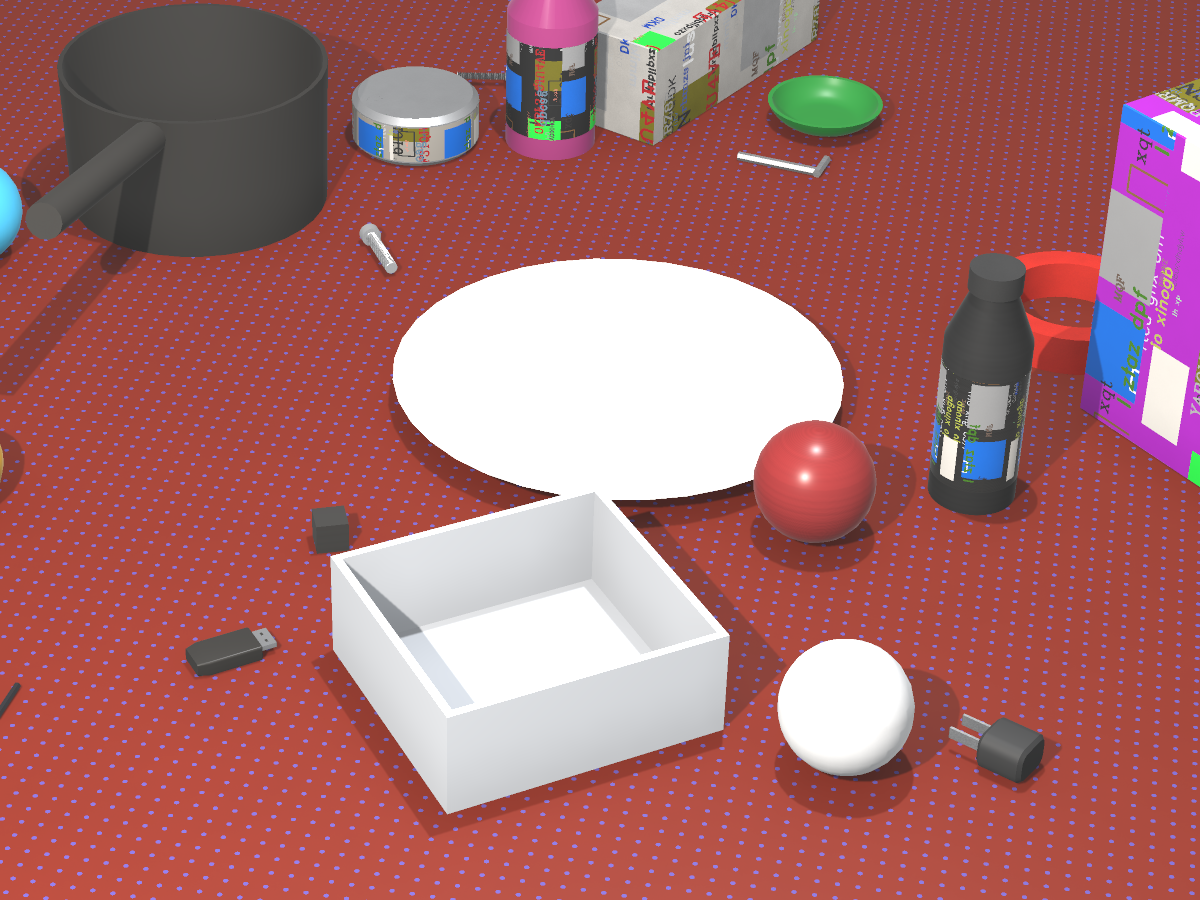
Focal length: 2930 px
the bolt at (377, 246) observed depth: 1.84 metres
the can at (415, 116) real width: 0.08 metres
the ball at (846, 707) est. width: 0.07 metres
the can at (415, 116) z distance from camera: 1.93 metres
